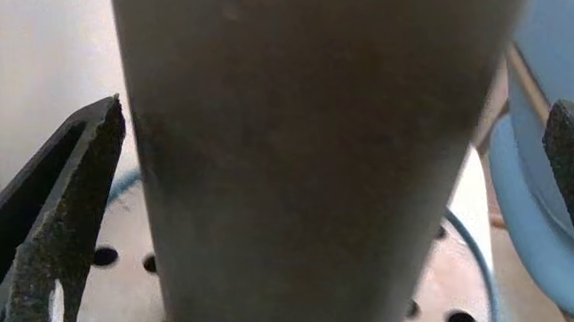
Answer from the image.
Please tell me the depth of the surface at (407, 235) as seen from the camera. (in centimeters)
roughly 11.9 centimeters

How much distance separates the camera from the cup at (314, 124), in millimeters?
roughly 93 millimeters

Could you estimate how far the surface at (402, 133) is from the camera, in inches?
roughly 3.8 inches

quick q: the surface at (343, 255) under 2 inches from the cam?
nope

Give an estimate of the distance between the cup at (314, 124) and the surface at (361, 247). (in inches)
roughly 1.3 inches

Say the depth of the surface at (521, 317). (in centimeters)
roughly 116.4 centimeters

